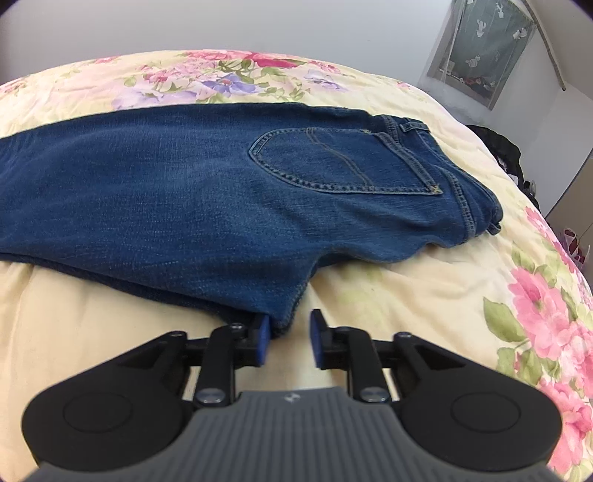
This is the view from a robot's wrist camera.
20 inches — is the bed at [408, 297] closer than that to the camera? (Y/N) Y
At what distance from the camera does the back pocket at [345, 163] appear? The back pocket at [345, 163] is at a depth of 10.7 inches.
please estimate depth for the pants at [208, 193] The distance from the camera to the pants at [208, 193] is 7.9 inches.
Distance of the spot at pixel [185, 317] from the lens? From where the picture was taken, the spot at pixel [185, 317] is about 6.0 inches away.
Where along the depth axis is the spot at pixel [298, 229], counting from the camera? The z-distance from the camera to the spot at pixel [298, 229] is 7.8 inches.
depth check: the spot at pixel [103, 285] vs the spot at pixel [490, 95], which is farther Of the spot at pixel [103, 285] and the spot at pixel [490, 95], the one with the larger depth is the spot at pixel [490, 95].
